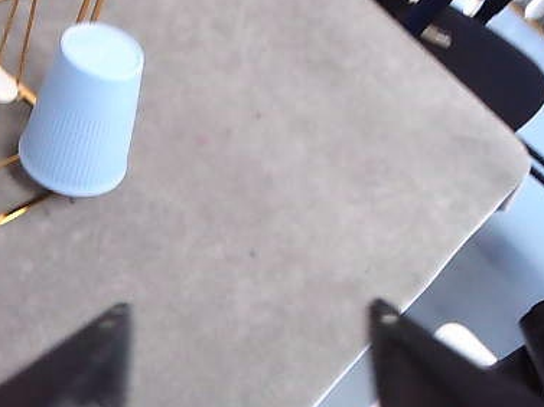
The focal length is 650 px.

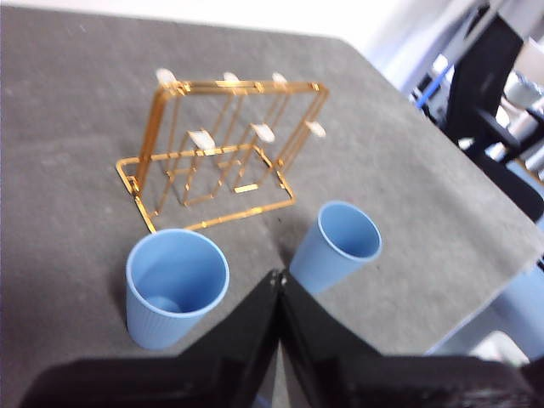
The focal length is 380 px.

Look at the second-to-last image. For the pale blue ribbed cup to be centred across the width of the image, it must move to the right.
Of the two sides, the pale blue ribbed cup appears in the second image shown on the left.
